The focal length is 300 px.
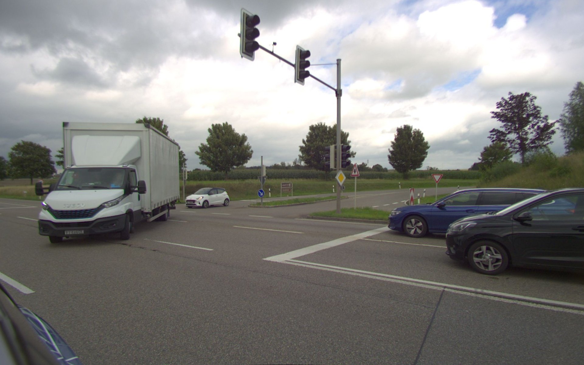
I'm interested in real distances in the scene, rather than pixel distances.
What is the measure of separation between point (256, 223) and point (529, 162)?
3009 centimetres

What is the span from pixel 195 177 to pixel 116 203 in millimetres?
50531

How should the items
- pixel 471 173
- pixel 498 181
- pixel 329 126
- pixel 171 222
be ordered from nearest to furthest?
pixel 171 222 → pixel 498 181 → pixel 329 126 → pixel 471 173

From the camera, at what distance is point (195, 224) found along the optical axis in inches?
504

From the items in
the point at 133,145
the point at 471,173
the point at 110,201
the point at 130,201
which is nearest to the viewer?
the point at 110,201

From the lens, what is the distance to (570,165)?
72.8ft

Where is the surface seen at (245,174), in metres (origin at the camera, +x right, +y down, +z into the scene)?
(-8.32, -1.29, 60.51)

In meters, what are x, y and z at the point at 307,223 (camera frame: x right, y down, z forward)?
(0.80, 1.70, 12.54)

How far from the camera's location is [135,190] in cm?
994

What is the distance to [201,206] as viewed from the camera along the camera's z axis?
2235cm

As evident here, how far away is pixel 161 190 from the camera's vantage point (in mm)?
12091

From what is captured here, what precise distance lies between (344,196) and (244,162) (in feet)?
58.2

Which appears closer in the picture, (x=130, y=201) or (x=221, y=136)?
(x=130, y=201)

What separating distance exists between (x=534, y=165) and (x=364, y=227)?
85.3 feet

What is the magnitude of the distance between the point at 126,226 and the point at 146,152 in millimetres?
2806

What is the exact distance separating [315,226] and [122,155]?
7.23 metres

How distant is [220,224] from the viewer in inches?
500

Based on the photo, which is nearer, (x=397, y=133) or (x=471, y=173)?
(x=397, y=133)

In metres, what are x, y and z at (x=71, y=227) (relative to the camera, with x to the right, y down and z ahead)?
(-5.67, 1.19, 7.97)

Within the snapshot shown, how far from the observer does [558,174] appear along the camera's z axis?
69.6 feet

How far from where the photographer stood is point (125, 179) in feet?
30.9

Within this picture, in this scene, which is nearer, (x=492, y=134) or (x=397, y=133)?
(x=492, y=134)

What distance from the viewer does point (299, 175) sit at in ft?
213
